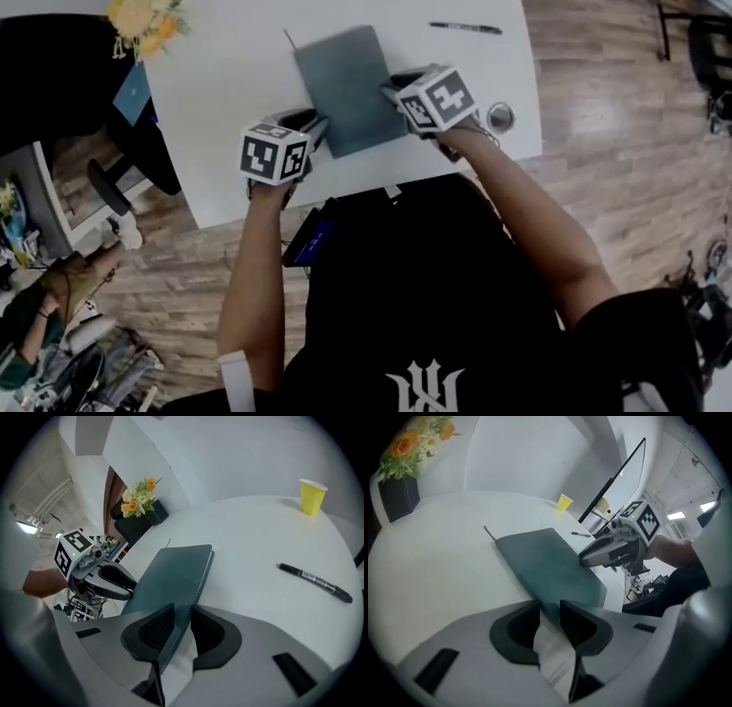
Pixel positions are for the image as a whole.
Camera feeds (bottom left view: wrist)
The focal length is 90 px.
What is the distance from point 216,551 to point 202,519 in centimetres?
16.1

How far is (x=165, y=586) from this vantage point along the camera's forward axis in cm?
14.3

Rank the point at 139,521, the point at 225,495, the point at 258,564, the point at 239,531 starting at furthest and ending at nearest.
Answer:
the point at 139,521 > the point at 225,495 > the point at 239,531 > the point at 258,564

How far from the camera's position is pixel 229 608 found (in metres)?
0.090

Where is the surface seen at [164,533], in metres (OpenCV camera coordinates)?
(-0.076, -0.114, 0.338)

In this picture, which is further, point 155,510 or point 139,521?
point 139,521

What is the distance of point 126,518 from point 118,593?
891mm

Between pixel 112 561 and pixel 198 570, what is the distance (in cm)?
22.7

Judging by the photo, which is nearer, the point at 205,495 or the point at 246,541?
the point at 246,541

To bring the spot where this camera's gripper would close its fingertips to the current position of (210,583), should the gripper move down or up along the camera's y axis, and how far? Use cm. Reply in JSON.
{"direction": "up", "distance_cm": 2.0}

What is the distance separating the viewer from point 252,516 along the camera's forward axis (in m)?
0.160

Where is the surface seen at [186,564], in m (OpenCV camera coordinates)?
(0.005, 0.005, 0.149)

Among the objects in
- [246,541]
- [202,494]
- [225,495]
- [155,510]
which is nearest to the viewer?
[246,541]

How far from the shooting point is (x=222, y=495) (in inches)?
11.34

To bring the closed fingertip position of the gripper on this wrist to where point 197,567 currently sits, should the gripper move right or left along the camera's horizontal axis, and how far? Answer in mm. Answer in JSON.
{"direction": "right", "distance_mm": 29}

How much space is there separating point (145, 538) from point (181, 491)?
307mm

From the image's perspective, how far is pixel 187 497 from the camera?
0.365 meters

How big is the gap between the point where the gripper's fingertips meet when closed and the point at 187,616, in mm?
27

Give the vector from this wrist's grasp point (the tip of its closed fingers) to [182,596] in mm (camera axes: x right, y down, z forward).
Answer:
(6, -1, 16)

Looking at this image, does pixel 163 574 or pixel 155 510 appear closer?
pixel 163 574

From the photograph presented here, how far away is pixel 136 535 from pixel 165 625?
95.7cm

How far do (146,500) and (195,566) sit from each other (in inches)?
13.30

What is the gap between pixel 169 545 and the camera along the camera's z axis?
253 mm

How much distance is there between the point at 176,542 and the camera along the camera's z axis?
0.248 meters

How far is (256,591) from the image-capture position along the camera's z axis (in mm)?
84

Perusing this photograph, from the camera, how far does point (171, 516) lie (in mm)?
447

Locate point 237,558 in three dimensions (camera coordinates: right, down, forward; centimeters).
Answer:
(8.6, -0.4, 12.4)
